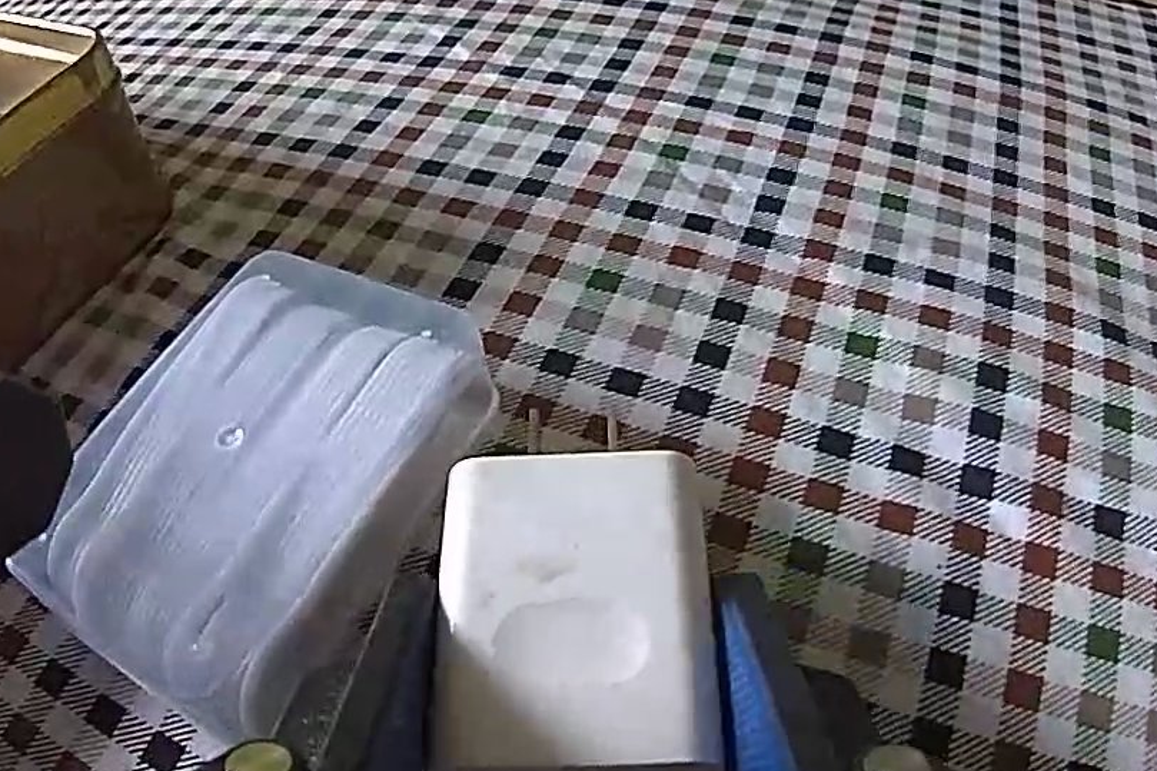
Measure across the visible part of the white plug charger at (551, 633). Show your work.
Physical span ≈ 3.4 cm
Edges: (437, 636), (712, 629)
Apparent span = √((712 - 437)² + (636 - 629)²) = 275 px
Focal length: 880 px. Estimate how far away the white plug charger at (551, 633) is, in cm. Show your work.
Distance from the camera = focal length · physical span / apparent span = 880 · 3.4 / 275 = 10.9 cm
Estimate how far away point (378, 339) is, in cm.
14.7
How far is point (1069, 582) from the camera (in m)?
0.13
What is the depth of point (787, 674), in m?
0.09
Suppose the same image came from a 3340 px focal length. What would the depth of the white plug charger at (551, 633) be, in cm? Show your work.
Distance from the camera = focal length · physical span / apparent span = 3340 · 3.4 / 275 = 41.3 cm
